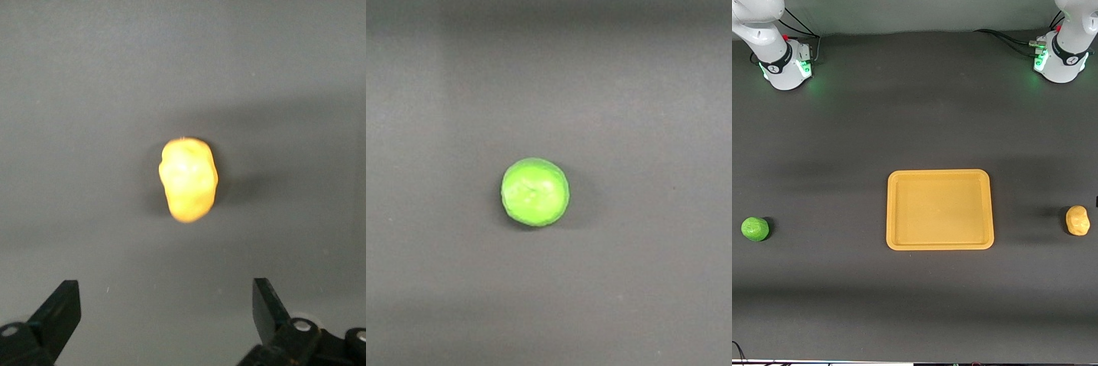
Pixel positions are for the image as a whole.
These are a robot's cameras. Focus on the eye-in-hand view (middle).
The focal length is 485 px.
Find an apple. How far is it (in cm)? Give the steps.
Pixel: (533, 191)
Edge pixels: (535, 157), (535, 226)
Apparent size = 226 − 157 = 69 px
True size ≈ 7.3 cm
Distance from the camera = focal length × true size ÷ apparent size = 485 × 7.3 ÷ 69 = 51.3 cm
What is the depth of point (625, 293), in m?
0.585
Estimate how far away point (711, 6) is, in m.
0.539
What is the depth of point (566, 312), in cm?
58.8
